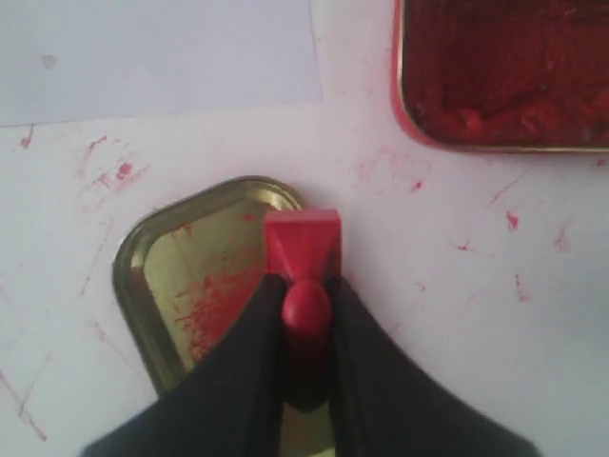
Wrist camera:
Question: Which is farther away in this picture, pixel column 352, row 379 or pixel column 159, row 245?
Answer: Pixel column 159, row 245.

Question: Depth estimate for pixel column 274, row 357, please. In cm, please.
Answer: 9.0 cm.

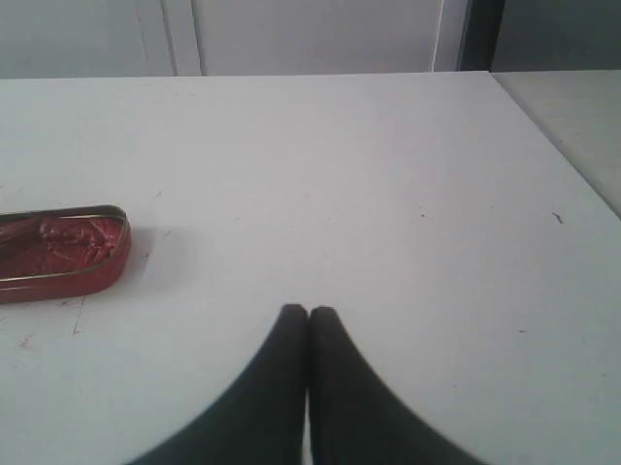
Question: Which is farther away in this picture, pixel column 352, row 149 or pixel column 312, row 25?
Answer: Pixel column 312, row 25.

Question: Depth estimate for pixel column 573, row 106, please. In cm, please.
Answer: 57.2 cm.

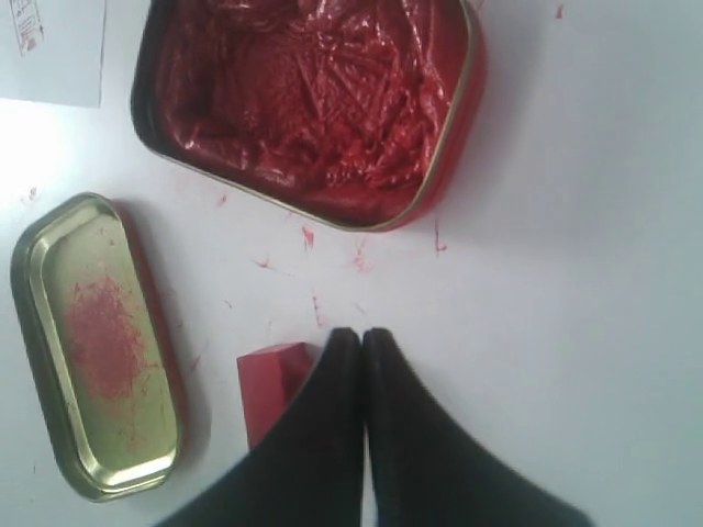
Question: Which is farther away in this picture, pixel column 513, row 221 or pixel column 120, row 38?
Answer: Pixel column 120, row 38.

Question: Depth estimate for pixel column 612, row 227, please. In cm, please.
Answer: 15.5 cm.

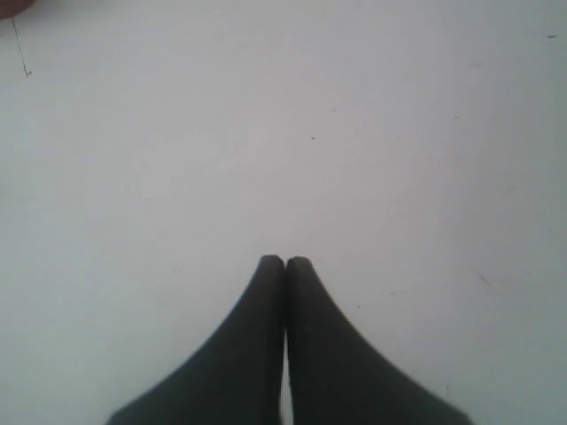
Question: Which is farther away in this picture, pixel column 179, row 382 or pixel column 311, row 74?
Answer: Pixel column 311, row 74.

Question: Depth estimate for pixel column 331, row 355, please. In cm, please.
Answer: 7.3 cm.

